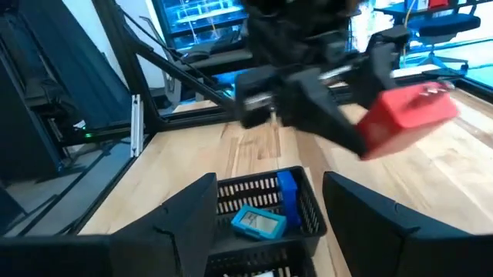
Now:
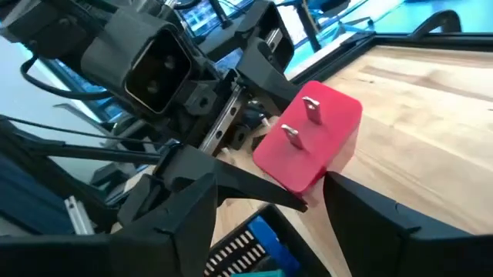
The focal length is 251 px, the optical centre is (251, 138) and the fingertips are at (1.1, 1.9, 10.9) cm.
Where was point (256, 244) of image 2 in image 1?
[278, 191]
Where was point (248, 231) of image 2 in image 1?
[276, 178]
